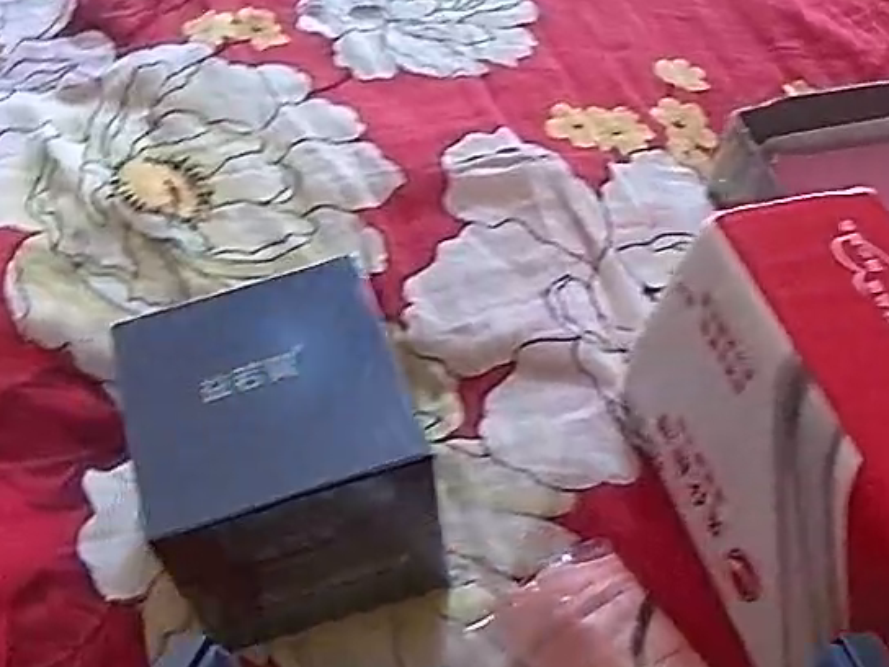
### Where along the depth axis is the dark box near (283, 455), counting from the camera? Don't guess: give "NOT_FOUND" if it isn't shown.
0.235m.

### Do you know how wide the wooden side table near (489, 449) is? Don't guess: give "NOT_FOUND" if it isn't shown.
NOT_FOUND

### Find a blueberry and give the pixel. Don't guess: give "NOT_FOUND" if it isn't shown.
NOT_FOUND

